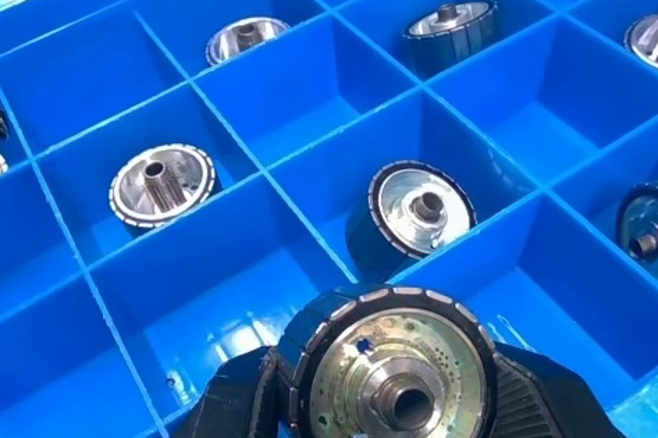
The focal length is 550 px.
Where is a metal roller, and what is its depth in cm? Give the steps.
Location: (387, 374)
Endpoints: (284, 396), (494, 396)
Size in pixels = 494 - 284 = 210 px
Actual size ≈ 3.3 cm
Depth = focal length · actual size / size in pixels = 550 · 3.3 / 210 = 8.6 cm
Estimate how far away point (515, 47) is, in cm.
18.3
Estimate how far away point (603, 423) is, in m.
0.069
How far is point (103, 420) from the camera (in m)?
0.165
